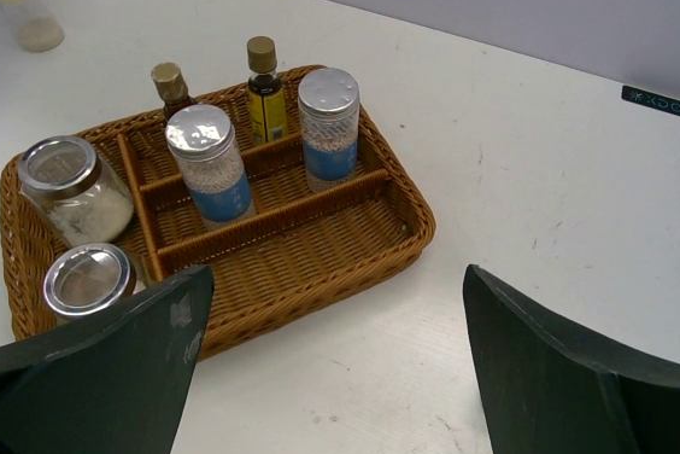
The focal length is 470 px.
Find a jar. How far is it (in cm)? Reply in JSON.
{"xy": [78, 193], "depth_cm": 44.3}
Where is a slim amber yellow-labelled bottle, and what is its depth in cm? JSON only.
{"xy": [265, 85], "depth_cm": 49.5}
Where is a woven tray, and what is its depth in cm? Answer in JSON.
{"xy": [311, 249], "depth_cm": 52.2}
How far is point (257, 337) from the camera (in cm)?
47.5
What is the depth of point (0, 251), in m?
0.52
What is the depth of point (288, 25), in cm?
73.9
